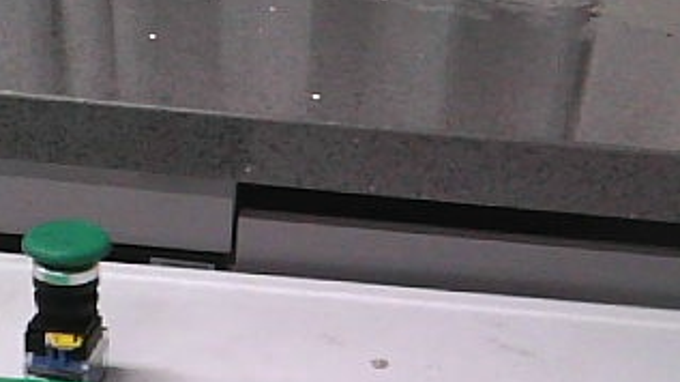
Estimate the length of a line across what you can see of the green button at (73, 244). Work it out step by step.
Actual size ≈ 3.8 cm
Edges: (22, 244), (110, 244)
Size in the image = 110 − 22 = 88 px
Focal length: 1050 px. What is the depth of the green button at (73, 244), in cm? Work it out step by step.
Depth = focal length × actual size / size in the image = 1050 × 3.8 / 88 = 45.3 cm
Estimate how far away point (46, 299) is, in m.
0.471
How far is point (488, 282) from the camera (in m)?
0.629
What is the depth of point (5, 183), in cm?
61.5
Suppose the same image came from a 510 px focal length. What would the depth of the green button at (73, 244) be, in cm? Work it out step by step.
Depth = focal length × actual size / size in the image = 510 × 3.8 / 88 = 22.0 cm
